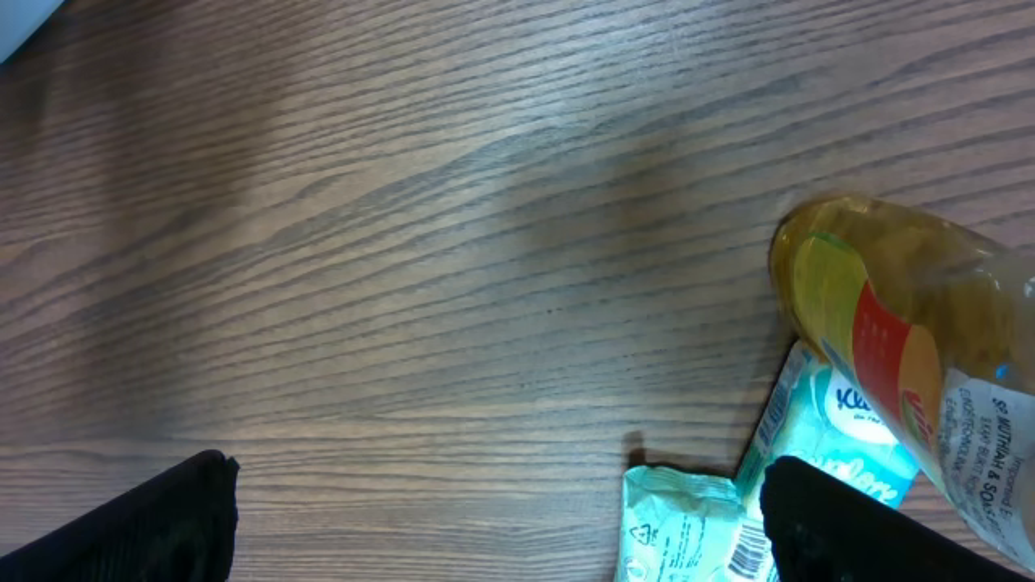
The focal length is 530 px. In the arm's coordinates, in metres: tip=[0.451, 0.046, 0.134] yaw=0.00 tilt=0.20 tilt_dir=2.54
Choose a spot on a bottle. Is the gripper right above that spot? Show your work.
Bottle: at (908, 293)
Where the gripper would land: (569, 272)
Error right in the image ≈ 0.082 m
Error up in the image ≈ 0.026 m (measured in the arm's xy plane; from this camera angle, the point appears below the landing spot)
Image right, in the arm's axes = (cos(yaw), sin(yaw)) = (cos(0.00), sin(0.00)) = (1.000, 0.000)
Image up, in the arm's axes = (-sin(yaw), cos(yaw)) = (0.000, 1.000)
Move = error right · image right + error up · image up = 0.082 · (1.000, 0.000) + 0.026 · (0.000, 1.000) = (0.082, 0.026) m
New position = tip + move = (0.451, 0.046) + (0.082, 0.026) = (0.533, 0.072) m
Distance to move = √(0.082² + 0.026²) = 0.086 m
Lined up (within 0.02 m)? 0.086 ≥ 0.02, so no
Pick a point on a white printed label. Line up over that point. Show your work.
White printed label: at (987, 434)
Where the gripper would land: (569, 272)
Error right in the image ≈ 0.080 m
Error up in the image ≈ 0.012 m (measured in the arm's xy plane; from this camera angle, the point appears below the landing spot)
Image right, in the arm's axes = (cos(yaw), sin(yaw)) = (cos(0.00), sin(0.00)) = (1.000, 0.000)
Image up, in the arm's axes = (-sin(yaw), cos(yaw)) = (0.000, 1.000)
Move = error right · image right + error up · image up = 0.080 · (1.000, 0.000) + 0.012 · (0.000, 1.000) = (0.080, 0.012) m
New position = tip + move = (0.451, 0.046) + (0.080, 0.012) = (0.531, 0.058) m
Distance to move = √(0.080² + 0.012²) = 0.081 m
Lined up to begin with (within 0.02 m)? 0.081 ≥ 0.02, so no
